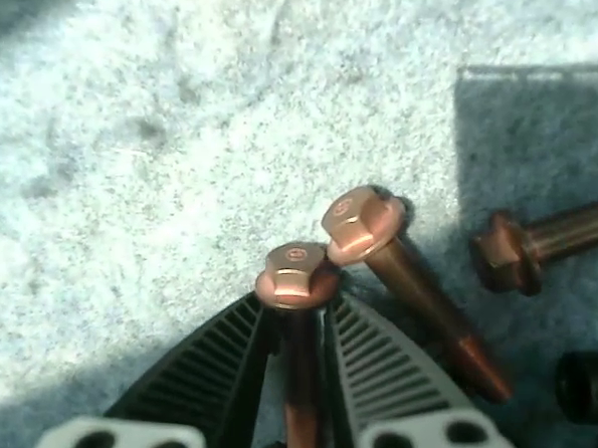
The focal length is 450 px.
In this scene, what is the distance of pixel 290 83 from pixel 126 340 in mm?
86

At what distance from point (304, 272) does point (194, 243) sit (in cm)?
3.3

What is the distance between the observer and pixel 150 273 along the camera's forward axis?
0.123 m

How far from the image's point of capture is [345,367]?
9.4cm

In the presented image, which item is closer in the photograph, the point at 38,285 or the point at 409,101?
the point at 409,101

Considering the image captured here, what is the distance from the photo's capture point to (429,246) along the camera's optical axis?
11.5 centimetres

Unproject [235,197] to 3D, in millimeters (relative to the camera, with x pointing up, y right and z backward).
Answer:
(7, -16, -114)

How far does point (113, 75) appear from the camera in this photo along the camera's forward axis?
4.13 inches

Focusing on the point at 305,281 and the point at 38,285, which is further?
the point at 38,285

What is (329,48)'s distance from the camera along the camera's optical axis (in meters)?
0.100

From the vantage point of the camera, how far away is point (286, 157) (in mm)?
109

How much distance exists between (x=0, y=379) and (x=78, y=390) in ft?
0.081

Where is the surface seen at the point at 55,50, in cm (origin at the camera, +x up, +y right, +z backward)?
(3.9, -5.5, -10.4)

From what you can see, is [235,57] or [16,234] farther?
[16,234]

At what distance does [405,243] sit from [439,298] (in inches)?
0.63

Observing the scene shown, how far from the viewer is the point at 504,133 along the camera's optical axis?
10.3 cm

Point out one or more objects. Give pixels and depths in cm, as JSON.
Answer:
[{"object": "copper-coloured bolt", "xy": [296, 273], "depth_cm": 10.5}]

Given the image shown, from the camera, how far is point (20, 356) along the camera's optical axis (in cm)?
13.7
